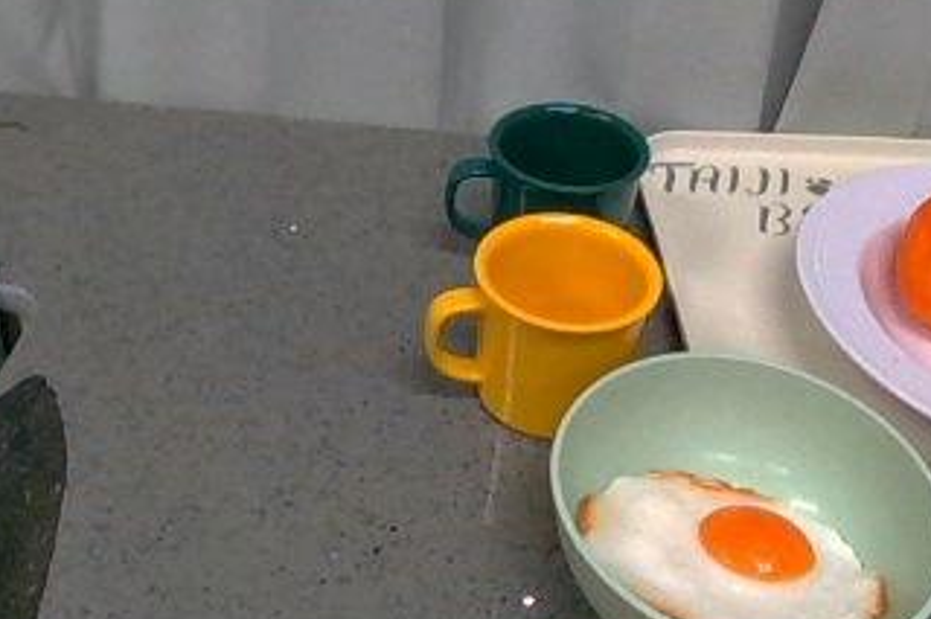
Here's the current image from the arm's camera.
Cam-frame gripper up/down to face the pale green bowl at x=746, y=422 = Down
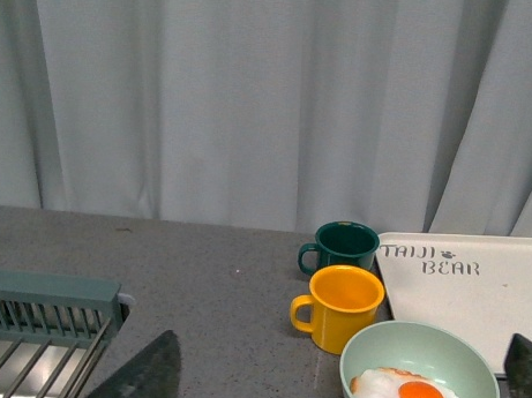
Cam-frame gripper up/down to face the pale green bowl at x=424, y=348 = Down
